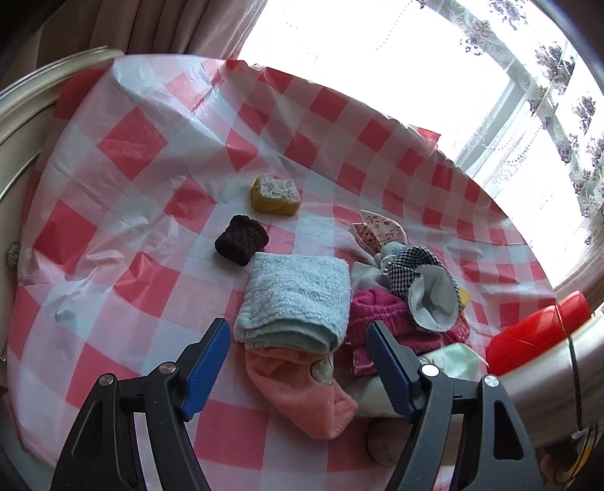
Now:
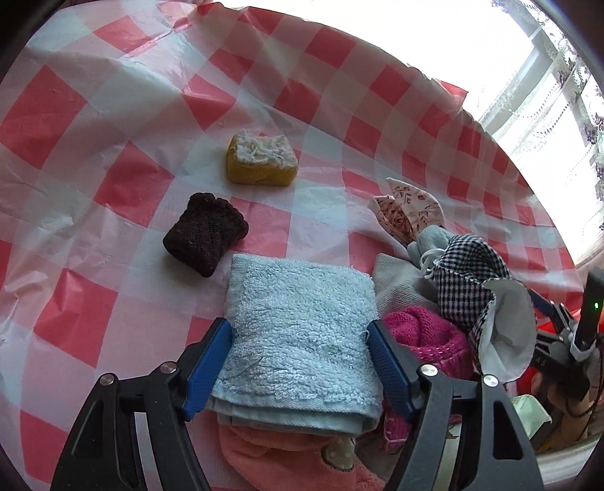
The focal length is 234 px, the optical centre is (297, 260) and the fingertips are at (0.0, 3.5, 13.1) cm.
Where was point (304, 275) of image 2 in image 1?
[299, 262]
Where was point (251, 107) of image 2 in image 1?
[268, 155]
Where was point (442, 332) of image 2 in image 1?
[389, 300]
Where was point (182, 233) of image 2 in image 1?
[230, 237]
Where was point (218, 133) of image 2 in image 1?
[245, 174]
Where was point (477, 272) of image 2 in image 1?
[416, 265]
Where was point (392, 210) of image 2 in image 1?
[366, 233]
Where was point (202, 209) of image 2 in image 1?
[241, 225]
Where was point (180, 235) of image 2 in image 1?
[228, 238]
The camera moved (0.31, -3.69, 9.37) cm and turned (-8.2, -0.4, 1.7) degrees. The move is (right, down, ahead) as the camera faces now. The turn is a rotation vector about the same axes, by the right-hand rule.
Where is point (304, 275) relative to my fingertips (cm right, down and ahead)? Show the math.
Match in image 1: (299, 262)
Lens distortion: small
With the camera's turn undone = (299, 262) rotated by (8.2, 0.4, -1.7) degrees = (300, 228)
Disparity in y = 228 - 275 = -47 px
Pixels from centre = 228 - 260 = -32 px
Depth = (focal length * move down - pixels from centre * move ahead) / disparity = (234 * (-3.69) - (-32) * 9.37) / (-47) = (-863.46 - (-299.84)) / (-47) = -563.62 / (-47) = 12.0 cm
Right of the camera = (x - centre x) * depth / focal length = (304 - 297) * 12.0 / 234 = 0.4 cm
Down from the camera = (y - centre y) * depth / focal length = (275 - 260) * 12.0 / 234 = 0.8 cm
From the fingertips = (right, down, depth) - fingertips = (0.4, 0.8, 12.0) - (0.0, 3.5, 13.1) = (0.4, -2.7, -1.1) cm
Between the fingers? no
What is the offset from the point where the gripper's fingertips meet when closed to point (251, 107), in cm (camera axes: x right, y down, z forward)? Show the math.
Match in image 1: (268, 155)
Lens distortion: too large to triangulate
Depth ≈ 22.6 cm
Right of the camera ≈ -5.4 cm
Down from the camera ≈ -18.0 cm
From the fingertips = (right, down, depth) - fingertips = (-5.4, -18.0, 22.6) - (0.0, 3.5, 13.1) = (-5.4, -21.5, 9.5) cm
Between the fingers? no
